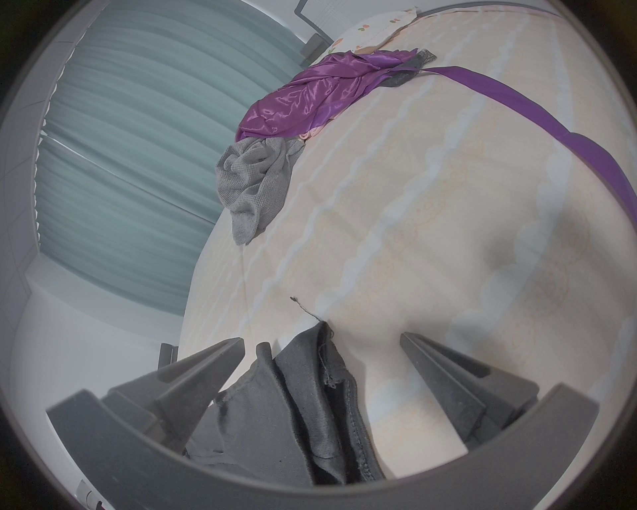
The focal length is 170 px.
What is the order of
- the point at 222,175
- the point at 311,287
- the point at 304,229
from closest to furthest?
the point at 311,287 < the point at 304,229 < the point at 222,175

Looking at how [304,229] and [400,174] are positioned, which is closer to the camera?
[400,174]

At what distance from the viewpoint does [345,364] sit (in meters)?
0.093

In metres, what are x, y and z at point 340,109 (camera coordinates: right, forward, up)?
(0.040, 0.249, 0.260)

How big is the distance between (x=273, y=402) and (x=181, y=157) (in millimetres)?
1653

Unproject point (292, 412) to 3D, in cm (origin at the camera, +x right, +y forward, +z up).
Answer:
(-1.7, 9.0, -10.6)

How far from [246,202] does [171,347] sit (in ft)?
8.545

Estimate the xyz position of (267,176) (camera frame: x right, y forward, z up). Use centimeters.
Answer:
(-8.2, 26.0, 12.8)

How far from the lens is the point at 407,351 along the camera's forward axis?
0.236ft

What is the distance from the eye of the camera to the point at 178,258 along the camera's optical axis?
152.5 cm

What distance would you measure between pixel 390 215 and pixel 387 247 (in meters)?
0.023

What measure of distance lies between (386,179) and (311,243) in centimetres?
8.7

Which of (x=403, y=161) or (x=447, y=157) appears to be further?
(x=403, y=161)

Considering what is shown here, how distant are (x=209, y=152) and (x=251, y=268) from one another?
1.411m

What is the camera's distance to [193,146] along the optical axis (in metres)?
1.016

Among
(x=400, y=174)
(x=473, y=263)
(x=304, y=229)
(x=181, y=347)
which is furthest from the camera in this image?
(x=181, y=347)

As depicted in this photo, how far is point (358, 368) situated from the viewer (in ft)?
0.286

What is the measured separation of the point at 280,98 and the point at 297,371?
17.09 inches

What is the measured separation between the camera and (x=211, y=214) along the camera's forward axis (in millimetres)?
1408

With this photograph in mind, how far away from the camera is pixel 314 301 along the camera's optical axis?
0.133 meters

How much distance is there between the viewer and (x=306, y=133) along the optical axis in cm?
30.3

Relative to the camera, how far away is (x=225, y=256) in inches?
17.47

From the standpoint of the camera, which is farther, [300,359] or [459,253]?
[300,359]
